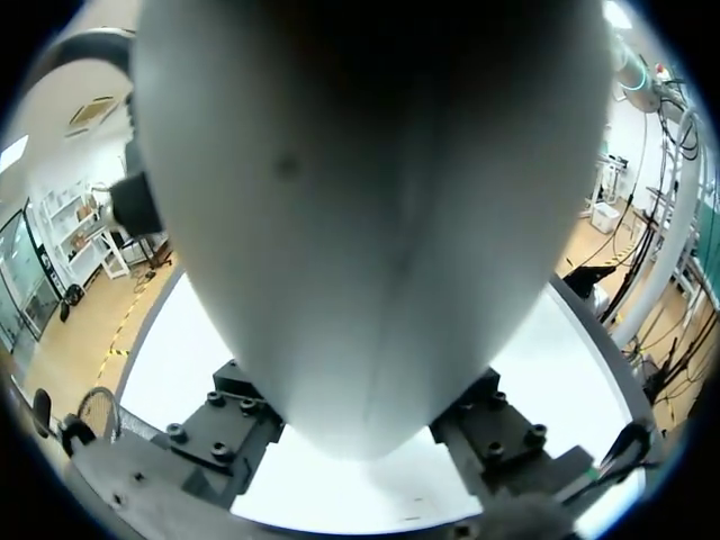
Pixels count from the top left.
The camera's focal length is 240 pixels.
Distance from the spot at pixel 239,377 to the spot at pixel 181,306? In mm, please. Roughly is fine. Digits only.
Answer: 331
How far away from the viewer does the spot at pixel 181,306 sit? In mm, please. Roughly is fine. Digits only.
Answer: 295
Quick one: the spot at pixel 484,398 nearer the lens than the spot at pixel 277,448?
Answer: yes
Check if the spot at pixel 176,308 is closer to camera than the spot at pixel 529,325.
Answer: no
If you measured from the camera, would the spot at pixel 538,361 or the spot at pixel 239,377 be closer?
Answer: spot at pixel 239,377
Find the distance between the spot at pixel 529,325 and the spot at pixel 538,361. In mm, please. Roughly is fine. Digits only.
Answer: 47
